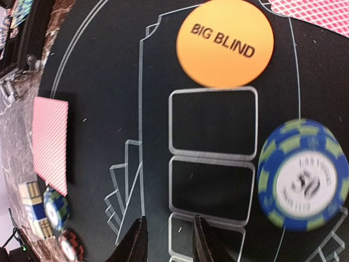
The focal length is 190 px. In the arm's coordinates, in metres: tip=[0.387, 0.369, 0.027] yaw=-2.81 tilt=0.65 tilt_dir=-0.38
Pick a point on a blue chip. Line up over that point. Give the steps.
Blue chip: at (304, 183)
Going straight down, the gripper lands at: (178, 218)
Offset right in the image ~ 0.062 m
Offset up in the image ~ 0.034 m
Image right, in the arm's axes = (cos(yaw), sin(yaw)) = (cos(-2.81), sin(-2.81)) = (-0.946, -0.326)
Image up, in the arm's axes = (-sin(yaw), cos(yaw)) = (0.326, -0.946)
Move = offset right * image right + offset up * image up = 0.062 * (-0.946, -0.326) + 0.034 * (0.326, -0.946) = (-0.048, -0.052) m
New position = tip + move = (0.387, 0.369) + (-0.048, -0.052) = (0.339, 0.317) m
Length of the move = sqrt((-0.048)**2 + (-0.052)**2) = 0.071 m
Already lined up (within 0.02 m)? 0.071 >= 0.02, so no
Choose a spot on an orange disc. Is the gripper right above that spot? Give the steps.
Orange disc: at (224, 43)
Going straight down, the gripper lands at: (178, 218)
Offset right in the image ~ 0.028 m
Offset up in the image ~ 0.094 m
Image right, in the arm's axes = (cos(yaw), sin(yaw)) = (cos(-2.81), sin(-2.81)) = (-0.946, -0.326)
Image up, in the arm's axes = (-sin(yaw), cos(yaw)) = (0.326, -0.946)
Move = offset right * image right + offset up * image up = 0.028 * (-0.946, -0.326) + 0.094 * (0.326, -0.946) = (0.004, -0.098) m
New position = tip + move = (0.387, 0.369) + (0.004, -0.098) = (0.391, 0.271) m
Length of the move = sqrt(0.004**2 + (-0.098)**2) = 0.098 m
Lined up (within 0.02 m)? 0.098 >= 0.02, so no
